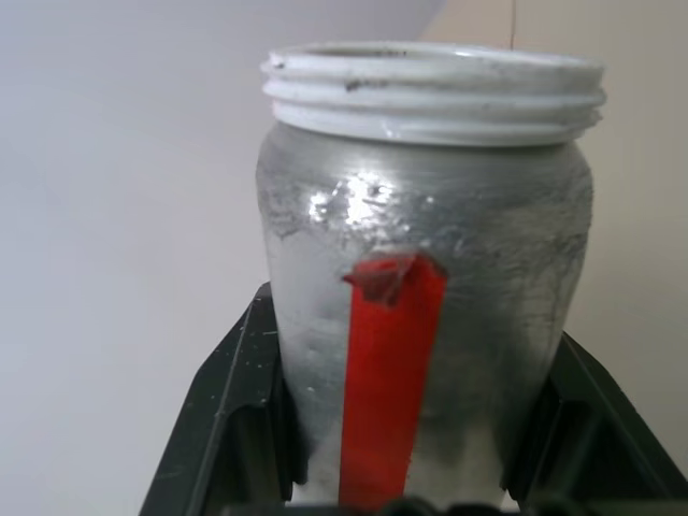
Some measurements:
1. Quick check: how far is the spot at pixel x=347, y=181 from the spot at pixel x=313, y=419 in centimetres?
3.5
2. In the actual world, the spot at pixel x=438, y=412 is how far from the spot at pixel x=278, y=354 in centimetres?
2.5
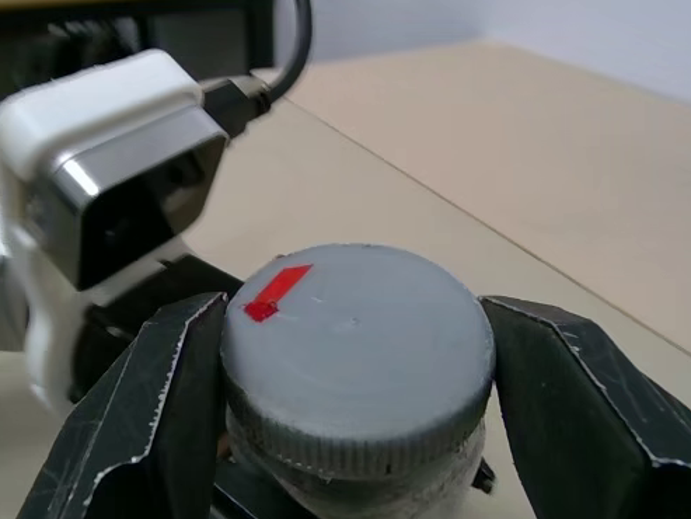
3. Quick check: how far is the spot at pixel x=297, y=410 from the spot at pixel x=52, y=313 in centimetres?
8.8
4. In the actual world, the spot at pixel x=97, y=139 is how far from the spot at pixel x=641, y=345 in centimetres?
28.4
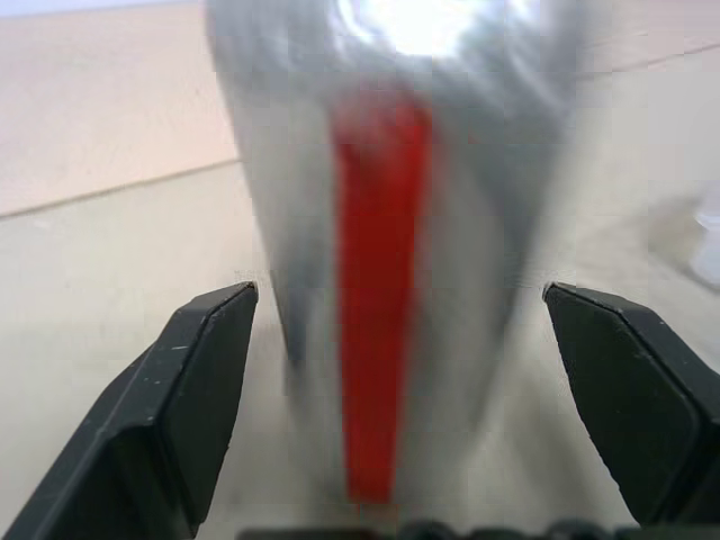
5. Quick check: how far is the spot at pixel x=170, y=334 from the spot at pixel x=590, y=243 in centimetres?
15.6
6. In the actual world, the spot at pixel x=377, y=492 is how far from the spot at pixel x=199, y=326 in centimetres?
4.8
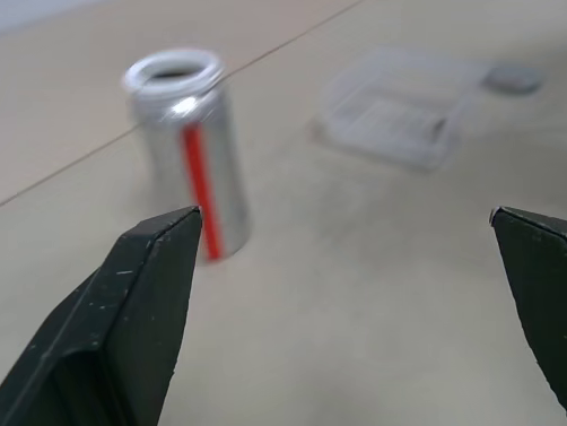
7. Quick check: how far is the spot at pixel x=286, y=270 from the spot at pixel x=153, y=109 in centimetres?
10.2
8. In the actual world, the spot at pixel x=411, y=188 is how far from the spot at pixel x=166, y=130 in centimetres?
15.1
